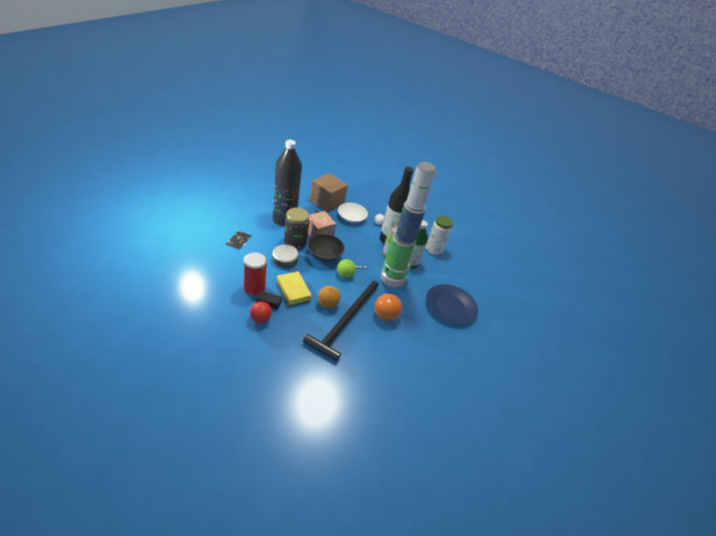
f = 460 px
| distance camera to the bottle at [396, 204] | 1.56 m |
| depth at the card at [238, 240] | 1.57 m |
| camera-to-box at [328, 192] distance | 1.71 m |
